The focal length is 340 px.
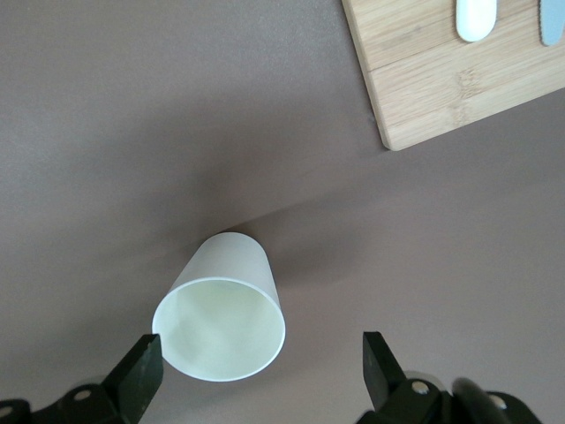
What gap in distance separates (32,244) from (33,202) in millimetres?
35

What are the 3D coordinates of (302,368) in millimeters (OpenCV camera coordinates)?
(17, 145, 318)

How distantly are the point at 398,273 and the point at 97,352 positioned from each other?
0.269 meters

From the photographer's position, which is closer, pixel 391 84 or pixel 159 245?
pixel 391 84

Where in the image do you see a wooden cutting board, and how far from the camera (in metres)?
(441,79), 0.214 metres

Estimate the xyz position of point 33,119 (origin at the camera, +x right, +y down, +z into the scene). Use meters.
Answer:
(-0.166, -0.062, 0.224)

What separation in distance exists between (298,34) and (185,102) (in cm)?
8.5

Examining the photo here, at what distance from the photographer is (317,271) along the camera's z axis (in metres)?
0.280

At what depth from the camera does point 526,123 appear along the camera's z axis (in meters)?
0.243

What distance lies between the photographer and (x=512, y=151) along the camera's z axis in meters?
0.251

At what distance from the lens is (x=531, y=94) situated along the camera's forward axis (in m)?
0.220

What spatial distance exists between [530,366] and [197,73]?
0.400 m

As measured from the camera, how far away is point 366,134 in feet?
0.790

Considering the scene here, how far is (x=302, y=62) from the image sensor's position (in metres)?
0.221

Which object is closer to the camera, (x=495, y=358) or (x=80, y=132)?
(x=80, y=132)

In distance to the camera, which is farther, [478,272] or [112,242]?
[478,272]

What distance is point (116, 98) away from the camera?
223 millimetres

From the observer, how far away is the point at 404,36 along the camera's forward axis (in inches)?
8.03
